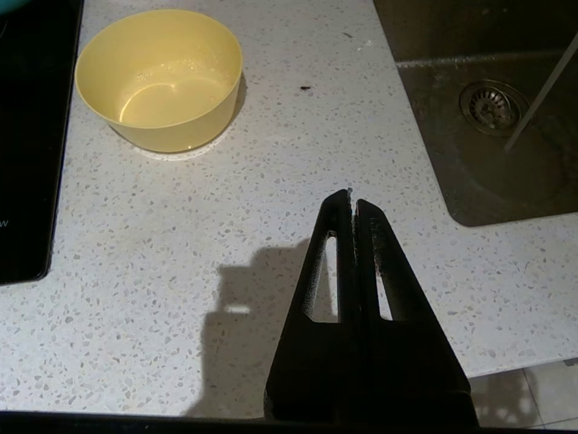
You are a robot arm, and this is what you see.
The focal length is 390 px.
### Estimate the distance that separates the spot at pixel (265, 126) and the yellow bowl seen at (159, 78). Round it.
I get 4 inches.

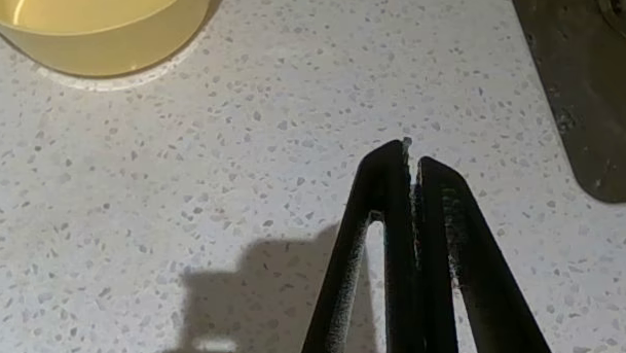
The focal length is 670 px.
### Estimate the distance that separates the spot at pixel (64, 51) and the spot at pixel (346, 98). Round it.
I get 5 inches.

